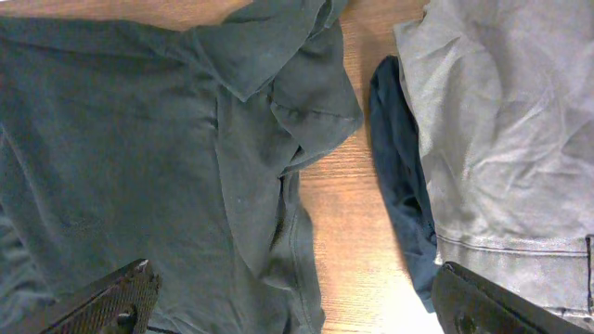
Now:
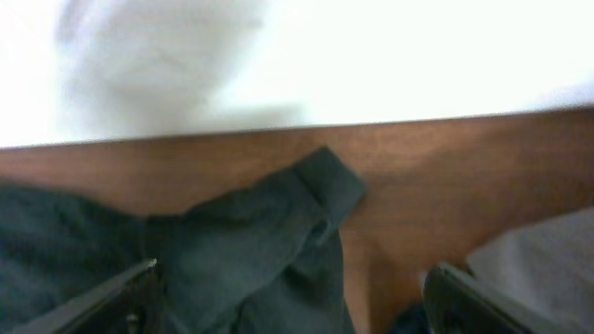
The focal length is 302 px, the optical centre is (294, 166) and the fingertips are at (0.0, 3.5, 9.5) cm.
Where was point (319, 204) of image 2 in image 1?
out of view
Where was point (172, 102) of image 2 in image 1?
out of view
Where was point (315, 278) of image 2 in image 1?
[322, 53]
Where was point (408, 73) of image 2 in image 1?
out of view
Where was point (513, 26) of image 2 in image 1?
out of view
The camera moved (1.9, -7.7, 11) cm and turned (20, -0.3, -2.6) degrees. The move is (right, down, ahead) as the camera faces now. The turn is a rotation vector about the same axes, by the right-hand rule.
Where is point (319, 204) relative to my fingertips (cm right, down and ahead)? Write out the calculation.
Same point in image 1: out of view, so can't triangulate
Depth ≈ 20.3 cm
Right of the camera = (x − centre x) × depth ÷ focal length = (319 − 294) × 20.3 ÷ 302 = 1.7 cm
Down from the camera = (y − centre y) × depth ÷ focal length = (204 − 166) × 20.3 ÷ 302 = 2.6 cm
Offset = (right, down, depth) − fingertips = (1.7, 2.6, 20.3) − (0.0, 3.5, 9.5) = (1.7, -0.9, 10.8) cm
Is that point where the fingertips would close? no
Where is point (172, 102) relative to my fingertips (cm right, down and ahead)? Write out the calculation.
Same point in image 1: out of view, so can't triangulate
Depth ≈ 21.1 cm
Right of the camera = (x − centre x) × depth ÷ focal length = (172 − 294) × 21.1 ÷ 302 = -8.5 cm
Down from the camera = (y − centre y) × depth ÷ focal length = (102 − 166) × 21.1 ÷ 302 = -4.5 cm
Offset = (right, down, depth) − fingertips = (-8.5, -4.5, 21.1) − (0.0, 3.5, 9.5) = (-8.5, -8.0, 11.6) cm
Is that point where the fingertips would close? no
